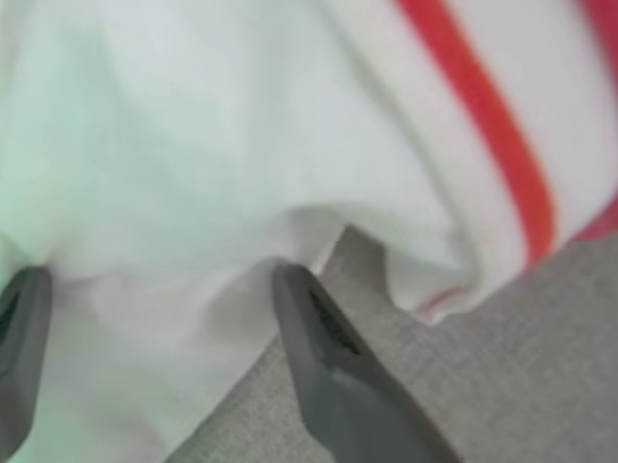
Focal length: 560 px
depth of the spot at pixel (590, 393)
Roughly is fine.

0.14m

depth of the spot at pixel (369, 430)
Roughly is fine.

0.08m

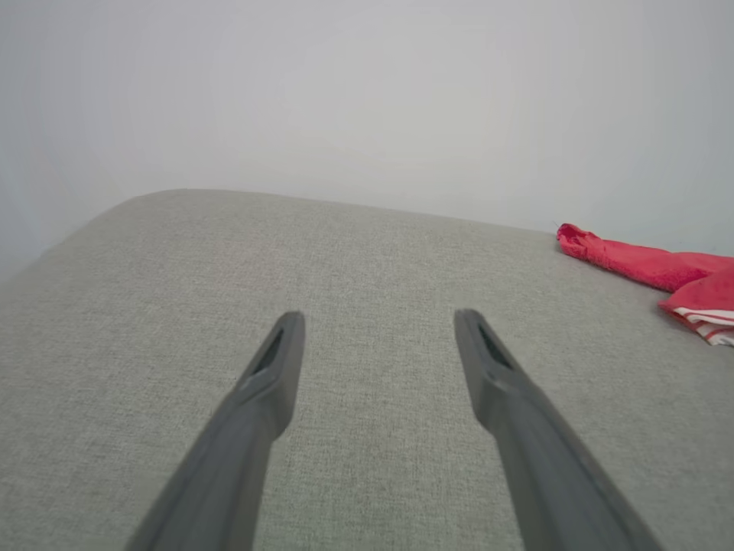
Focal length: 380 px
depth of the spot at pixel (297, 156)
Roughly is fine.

0.58m

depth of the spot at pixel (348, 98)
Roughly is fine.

0.52m

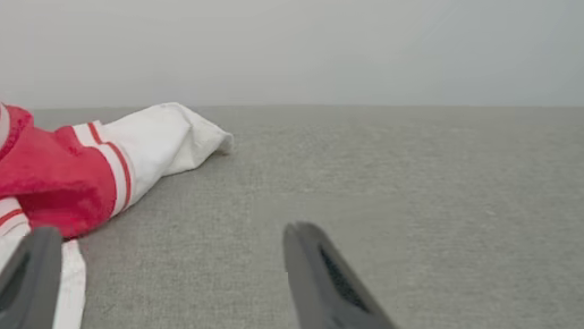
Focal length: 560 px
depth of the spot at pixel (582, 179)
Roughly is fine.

0.38m

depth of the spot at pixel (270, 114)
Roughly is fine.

0.45m

